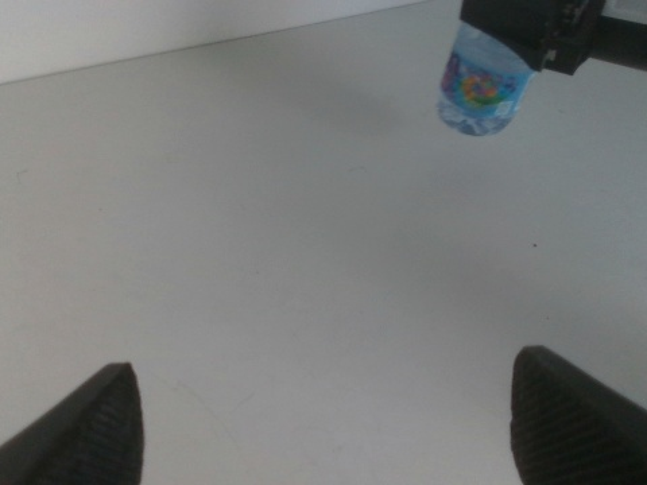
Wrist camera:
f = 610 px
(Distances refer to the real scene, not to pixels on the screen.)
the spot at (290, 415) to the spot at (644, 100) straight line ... 0.496m.
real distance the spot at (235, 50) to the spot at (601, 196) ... 0.376m.
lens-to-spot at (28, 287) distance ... 0.416m.
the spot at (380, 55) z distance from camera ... 0.643m.
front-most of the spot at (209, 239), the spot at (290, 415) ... The spot at (290, 415).
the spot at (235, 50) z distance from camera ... 0.624m.
